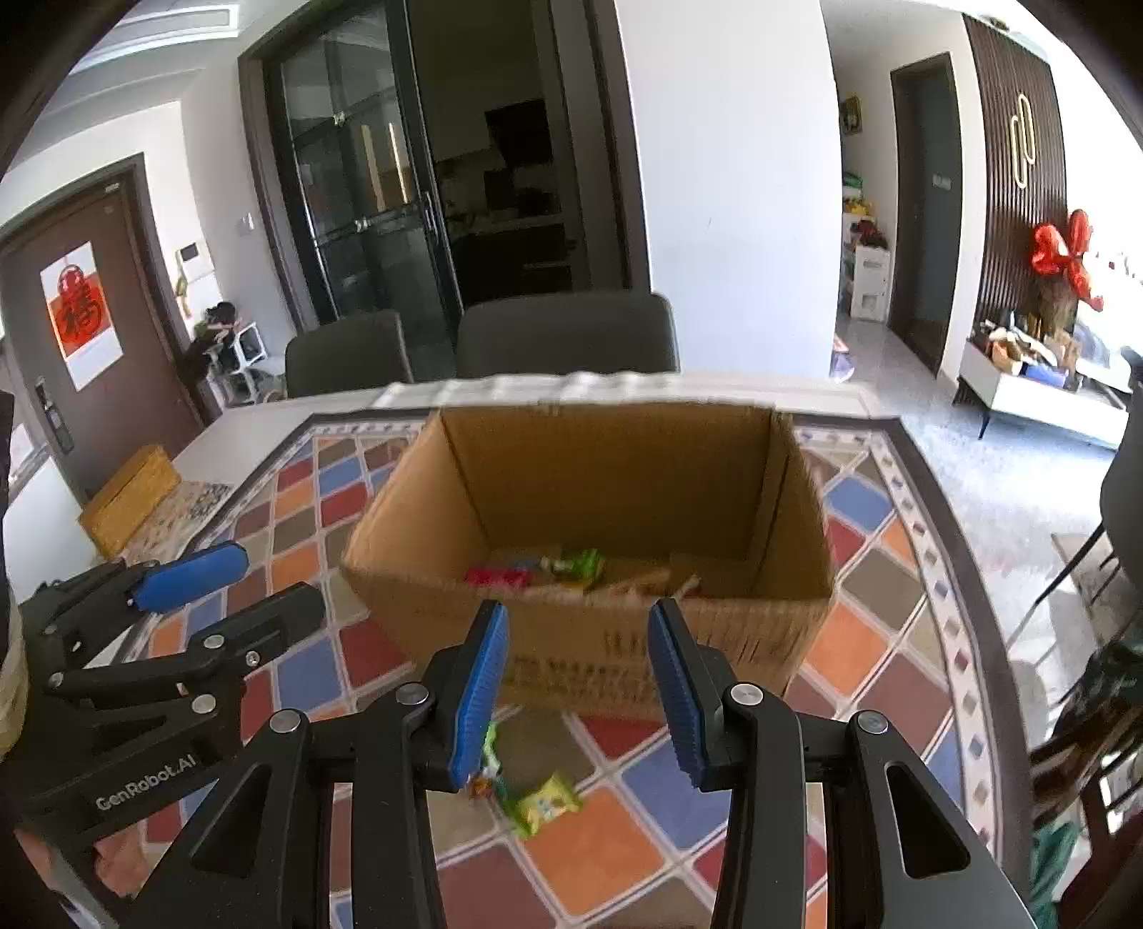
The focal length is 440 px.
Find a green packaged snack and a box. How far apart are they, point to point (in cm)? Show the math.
Green packaged snack: pixel (545, 805), depth ≈ 20.9 cm
Box: pixel (708, 492), depth ≈ 29.5 cm
Gap across the image ≈ 21.2 cm
Depth gap = 29.5 - 20.9 = 8.6 cm
Total distance = sqrt(gap across the image^2 + depth gap^2) = sqrt(21.2^2 + 8.6^2) = 22.9 cm
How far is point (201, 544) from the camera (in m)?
0.459
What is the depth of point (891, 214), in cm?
207.6
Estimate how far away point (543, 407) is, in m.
0.278
